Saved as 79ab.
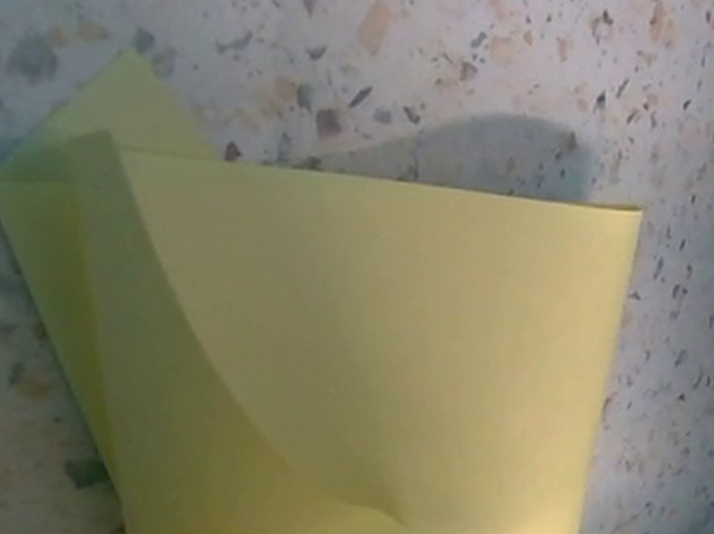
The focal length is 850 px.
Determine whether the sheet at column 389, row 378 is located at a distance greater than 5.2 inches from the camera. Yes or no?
No
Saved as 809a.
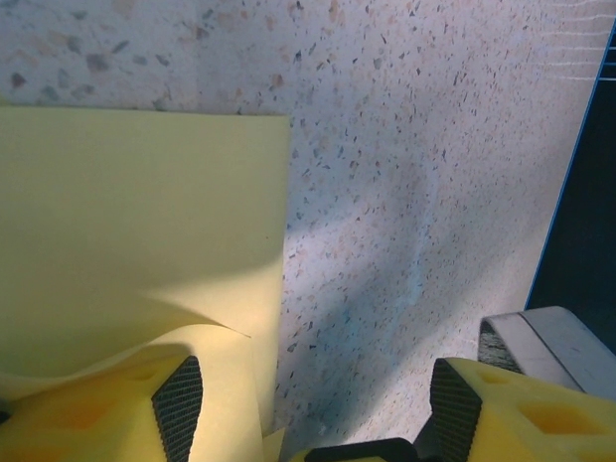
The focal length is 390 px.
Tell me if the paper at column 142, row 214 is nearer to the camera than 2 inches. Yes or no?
No
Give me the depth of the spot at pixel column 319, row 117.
4.2 inches
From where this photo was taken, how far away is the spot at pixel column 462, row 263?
9.8 inches
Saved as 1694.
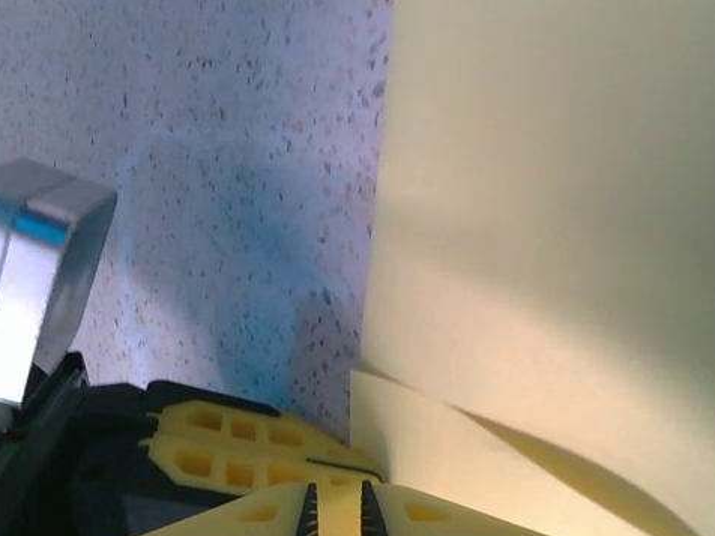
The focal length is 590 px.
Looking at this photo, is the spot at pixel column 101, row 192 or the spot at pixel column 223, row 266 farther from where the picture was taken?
The spot at pixel column 223, row 266
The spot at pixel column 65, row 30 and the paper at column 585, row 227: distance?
10.4 inches
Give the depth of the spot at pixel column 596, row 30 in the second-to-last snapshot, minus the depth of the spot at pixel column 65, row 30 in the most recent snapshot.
3.4 inches
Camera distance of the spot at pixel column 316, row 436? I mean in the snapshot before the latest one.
6.4 inches
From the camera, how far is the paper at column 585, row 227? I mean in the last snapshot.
4.5 inches
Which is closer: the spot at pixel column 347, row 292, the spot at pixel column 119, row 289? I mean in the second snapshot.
The spot at pixel column 119, row 289
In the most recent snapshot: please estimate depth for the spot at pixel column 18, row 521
4.3 inches
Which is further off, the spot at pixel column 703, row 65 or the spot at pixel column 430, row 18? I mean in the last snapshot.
The spot at pixel column 430, row 18
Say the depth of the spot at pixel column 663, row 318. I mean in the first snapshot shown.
5.4 inches
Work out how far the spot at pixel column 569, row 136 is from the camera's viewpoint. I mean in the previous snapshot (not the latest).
16.4 inches
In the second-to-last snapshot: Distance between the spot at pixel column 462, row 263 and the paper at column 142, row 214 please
8.7 inches
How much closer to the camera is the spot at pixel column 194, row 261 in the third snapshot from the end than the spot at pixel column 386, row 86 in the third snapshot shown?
2.7 inches
